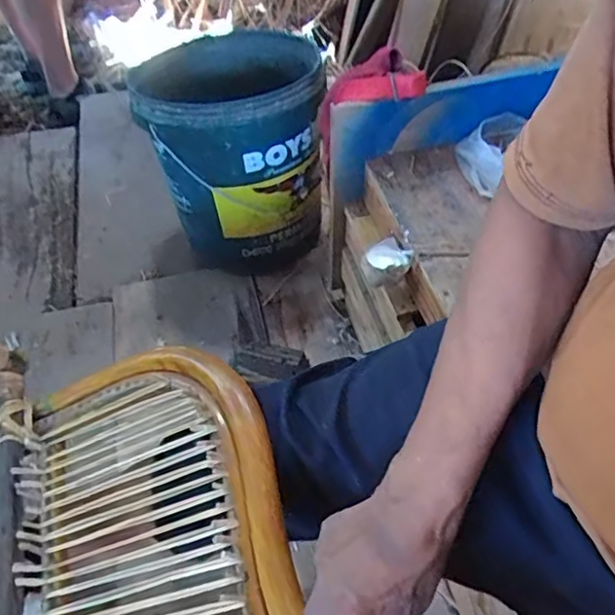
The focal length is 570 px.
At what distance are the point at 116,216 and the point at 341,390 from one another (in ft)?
2.74

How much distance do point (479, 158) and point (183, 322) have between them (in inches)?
21.03

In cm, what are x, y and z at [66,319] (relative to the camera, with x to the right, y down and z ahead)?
(-41.2, 2.1, 97.4)

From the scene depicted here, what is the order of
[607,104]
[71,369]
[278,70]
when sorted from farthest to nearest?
1. [278,70]
2. [71,369]
3. [607,104]

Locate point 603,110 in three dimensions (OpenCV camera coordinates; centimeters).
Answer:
(15.5, -10.3, 29.8)

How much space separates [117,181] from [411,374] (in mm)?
954

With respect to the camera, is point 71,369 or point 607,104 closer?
point 607,104

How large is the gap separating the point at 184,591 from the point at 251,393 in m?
0.16

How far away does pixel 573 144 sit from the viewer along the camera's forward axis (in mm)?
318

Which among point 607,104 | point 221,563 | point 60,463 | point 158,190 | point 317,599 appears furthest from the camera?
point 158,190

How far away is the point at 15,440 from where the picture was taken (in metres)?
0.59

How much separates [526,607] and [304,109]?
2.301ft

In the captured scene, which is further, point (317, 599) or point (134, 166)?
point (134, 166)

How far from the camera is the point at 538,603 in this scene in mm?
362

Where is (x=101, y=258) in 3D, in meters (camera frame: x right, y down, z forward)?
(-0.390, -0.093, 1.078)

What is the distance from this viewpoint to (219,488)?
0.46 m

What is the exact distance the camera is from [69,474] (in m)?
0.56

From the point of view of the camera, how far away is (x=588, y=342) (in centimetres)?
31.8

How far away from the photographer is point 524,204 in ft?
1.18

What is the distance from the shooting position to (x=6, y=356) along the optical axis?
2.067ft

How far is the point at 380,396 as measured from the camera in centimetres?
47.8

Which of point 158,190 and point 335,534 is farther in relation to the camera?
point 158,190

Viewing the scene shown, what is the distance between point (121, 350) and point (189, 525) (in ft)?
1.64
